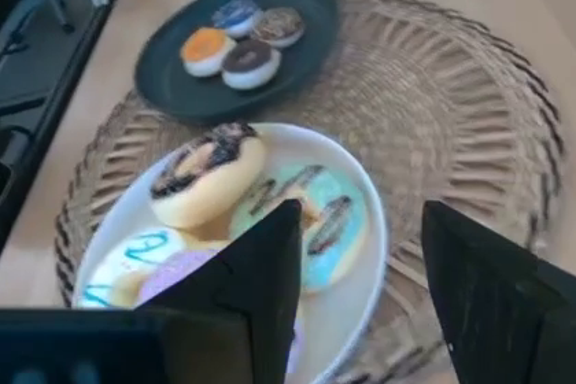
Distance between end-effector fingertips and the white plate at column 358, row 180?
approx 16.7 cm
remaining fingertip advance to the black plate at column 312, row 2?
34.1 cm in the pointing direction.
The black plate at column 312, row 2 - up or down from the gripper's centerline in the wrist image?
In the picture, up.
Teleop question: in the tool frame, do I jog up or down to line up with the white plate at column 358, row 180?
Go down.
